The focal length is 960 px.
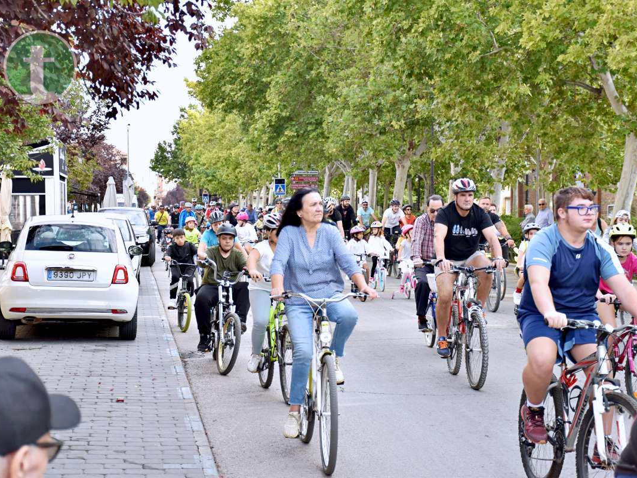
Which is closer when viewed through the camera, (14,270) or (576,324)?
(576,324)

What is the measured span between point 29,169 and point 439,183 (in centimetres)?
3990

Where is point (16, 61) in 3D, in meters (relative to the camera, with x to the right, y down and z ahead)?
(-2.89, -1.70, 9.20)

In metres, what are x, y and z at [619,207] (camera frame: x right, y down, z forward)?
(7.29, -0.76, 23.09)

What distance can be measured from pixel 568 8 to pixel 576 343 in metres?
14.9

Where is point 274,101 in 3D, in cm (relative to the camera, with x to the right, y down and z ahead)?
(-195, -612, 4278)

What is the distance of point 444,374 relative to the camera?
31.9 feet

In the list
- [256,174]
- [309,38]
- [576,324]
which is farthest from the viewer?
[256,174]

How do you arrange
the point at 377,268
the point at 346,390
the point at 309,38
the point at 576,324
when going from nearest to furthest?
1. the point at 576,324
2. the point at 346,390
3. the point at 377,268
4. the point at 309,38

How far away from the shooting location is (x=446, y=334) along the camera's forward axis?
9.81m

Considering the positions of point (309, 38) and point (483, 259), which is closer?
point (483, 259)

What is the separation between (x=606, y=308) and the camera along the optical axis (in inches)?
330

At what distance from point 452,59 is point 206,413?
56.4 feet

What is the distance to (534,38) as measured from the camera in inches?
762

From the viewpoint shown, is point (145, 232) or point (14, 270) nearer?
point (14, 270)

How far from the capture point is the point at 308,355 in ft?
21.1

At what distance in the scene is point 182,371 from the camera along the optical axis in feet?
31.8

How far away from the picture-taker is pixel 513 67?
74.9ft

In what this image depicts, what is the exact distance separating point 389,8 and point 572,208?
2116 cm

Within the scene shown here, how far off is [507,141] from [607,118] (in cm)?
653

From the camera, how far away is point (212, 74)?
4748 centimetres

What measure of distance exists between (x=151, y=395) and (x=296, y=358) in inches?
90.1

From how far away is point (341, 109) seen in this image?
39.2 m
